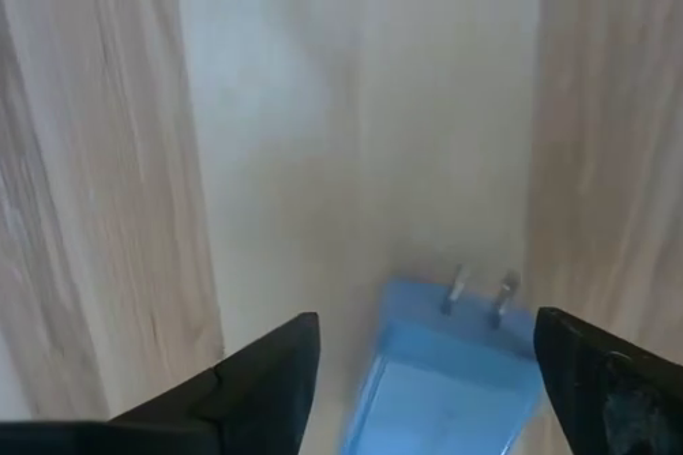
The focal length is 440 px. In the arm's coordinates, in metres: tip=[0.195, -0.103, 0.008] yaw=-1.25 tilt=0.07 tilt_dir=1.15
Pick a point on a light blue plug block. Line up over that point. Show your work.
Light blue plug block: at (438, 401)
Spot straight below the gripper: (433, 326)
Error right in the image ≈ 0.001 m
Error up in the image ≈ -0.019 m
Image right, in the arm's axes = (cos(yaw), sin(yaw)) = (cos(-1.25), sin(-1.25)) = (0.315, -0.949)
Image up, in the arm's axes = (-sin(yaw), cos(yaw)) = (0.949, 0.315)
Move = error right × image right + error up × image up = 0.001 × (0.315, -0.949) + (-0.019) × (0.949, 0.315) = (-0.018, -0.007) m
New position = tip + move = (0.195, -0.103) + (-0.018, -0.007) = (0.177, -0.110) m
Length of the move = √((-0.018)² + (-0.007)²) = 0.019 m
Lined up to begin with (within 0.02 m)? 0.019 < 0.02, so yes
